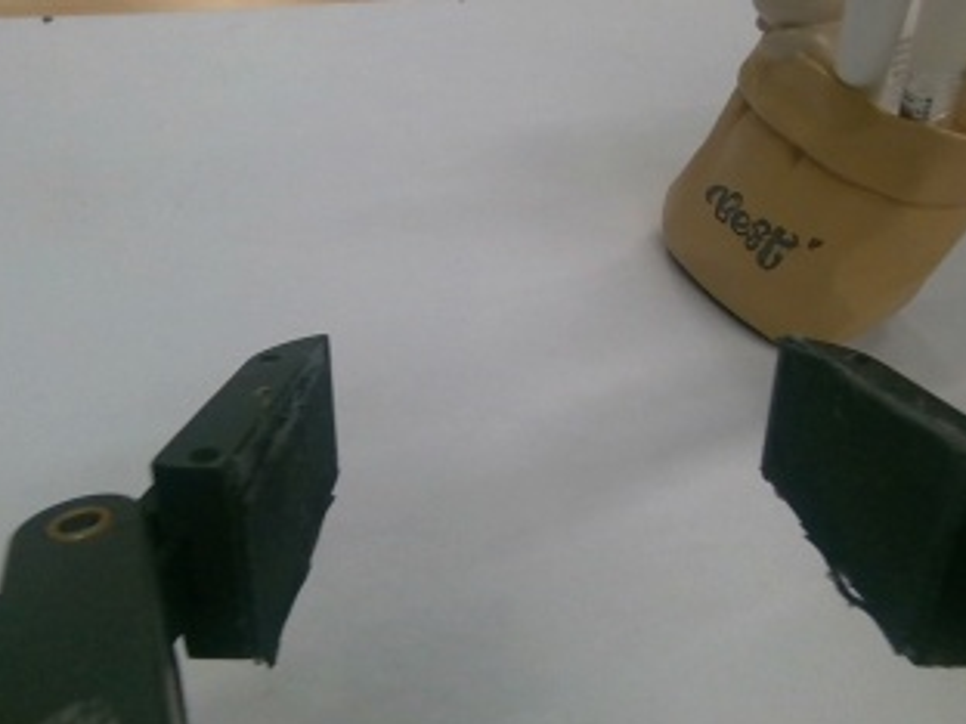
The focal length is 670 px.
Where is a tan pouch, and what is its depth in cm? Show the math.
Position in the image: (828, 196)
Opposite edges: (739, 91), (949, 249)
Span in the image = sqrt((949 - 739)^2 + (249 - 91)^2) = 263 px
Real span: about 7.2 cm
Distance from the camera = focal length * real span / span in the image = 670 * 7.2 / 263 = 18.3 cm
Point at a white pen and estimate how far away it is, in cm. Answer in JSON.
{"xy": [939, 78], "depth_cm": 14.8}
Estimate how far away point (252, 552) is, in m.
0.069
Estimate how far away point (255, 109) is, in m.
0.266
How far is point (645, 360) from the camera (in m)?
0.202
